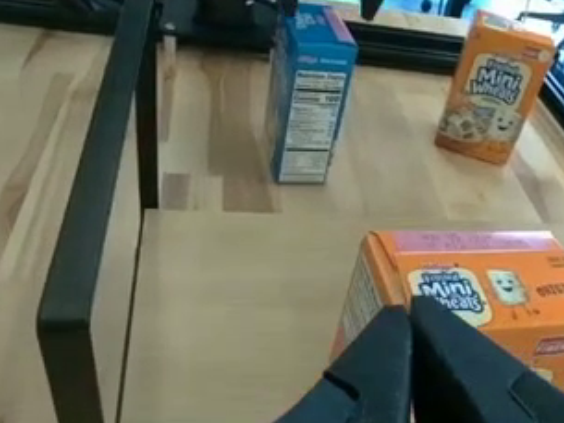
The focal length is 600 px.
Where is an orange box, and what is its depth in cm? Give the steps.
Pixel: (505, 60)
Edge pixels: (472, 155), (518, 25)
Size in pixels = √((518 - 472)² + (155 - 25)²) = 138 px
Physical size ≈ 12.3 cm
Distance from the camera = focal length × physical size / size in pixels = 600 × 12.3 / 138 = 53.5 cm
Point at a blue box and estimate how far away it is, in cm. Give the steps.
Pixel: (313, 61)
Edge pixels: (291, 182), (323, 6)
Size in pixels = √((323 - 291)² + (182 - 6)²) = 179 px
Physical size ≈ 13.5 cm
Distance from the camera = focal length × physical size / size in pixels = 600 × 13.5 / 179 = 45.3 cm
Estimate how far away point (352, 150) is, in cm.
53.8
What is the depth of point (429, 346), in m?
0.085
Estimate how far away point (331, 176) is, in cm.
50.2
